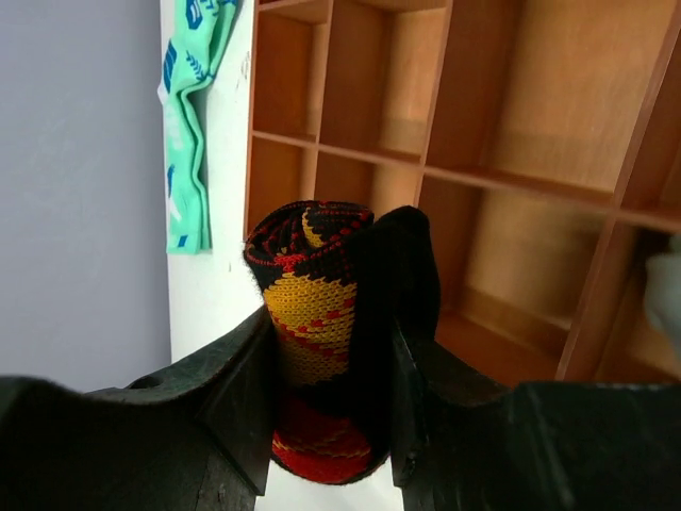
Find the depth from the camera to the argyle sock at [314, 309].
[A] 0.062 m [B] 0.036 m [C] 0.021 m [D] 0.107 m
D
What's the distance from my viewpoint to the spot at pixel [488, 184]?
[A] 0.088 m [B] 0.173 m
B
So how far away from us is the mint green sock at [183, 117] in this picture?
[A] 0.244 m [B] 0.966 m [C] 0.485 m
C
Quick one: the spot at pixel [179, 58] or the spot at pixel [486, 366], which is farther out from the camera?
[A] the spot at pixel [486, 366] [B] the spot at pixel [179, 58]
B
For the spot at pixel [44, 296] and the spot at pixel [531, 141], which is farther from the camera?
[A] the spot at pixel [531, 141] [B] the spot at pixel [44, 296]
B
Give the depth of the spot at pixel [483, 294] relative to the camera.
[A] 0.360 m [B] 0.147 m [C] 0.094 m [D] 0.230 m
D
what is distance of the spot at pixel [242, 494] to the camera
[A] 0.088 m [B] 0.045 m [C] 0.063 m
A
